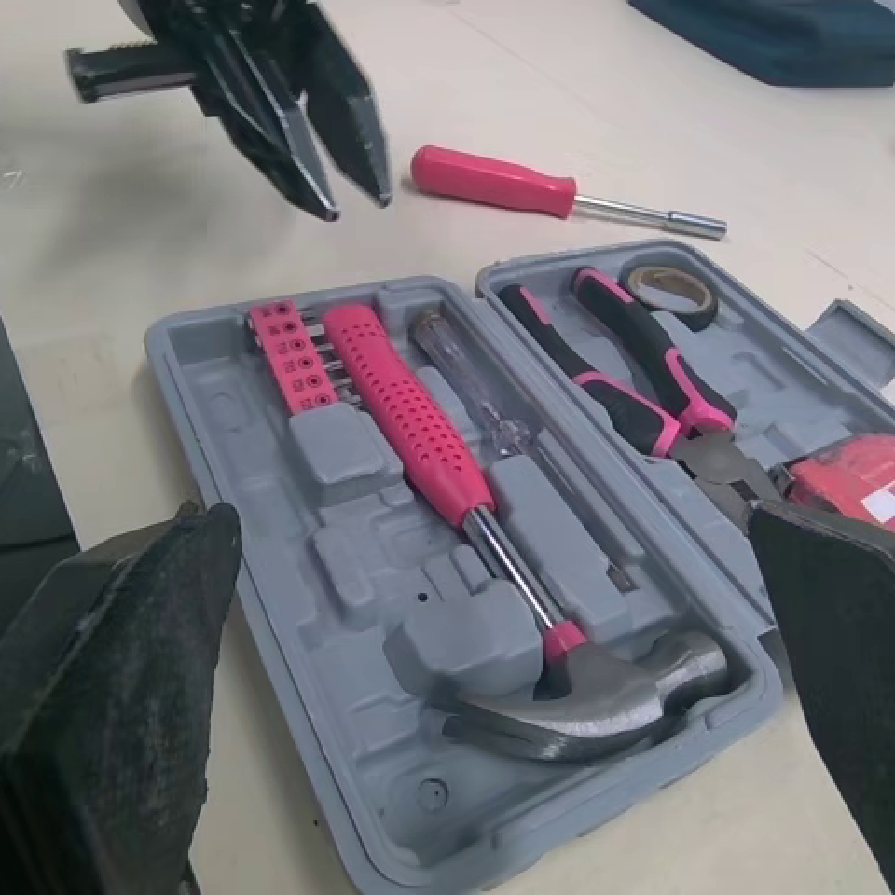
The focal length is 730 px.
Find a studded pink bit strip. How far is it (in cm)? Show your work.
Pixel: (299, 355)
Edges: (269, 366), (313, 346)
Size in pixels = √((313 - 269)² + (366 - 346)²) = 48 px
Real size ≈ 1.7 cm
Depth = focal length × real size / size in pixels = 730 × 1.7 / 48 = 25.9 cm
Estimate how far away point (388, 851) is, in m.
0.146
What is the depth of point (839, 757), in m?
0.080
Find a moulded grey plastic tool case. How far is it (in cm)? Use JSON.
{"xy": [390, 560], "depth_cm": 20.3}
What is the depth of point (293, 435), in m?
0.220
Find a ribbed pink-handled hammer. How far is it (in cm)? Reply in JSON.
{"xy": [409, 422], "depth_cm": 23.2}
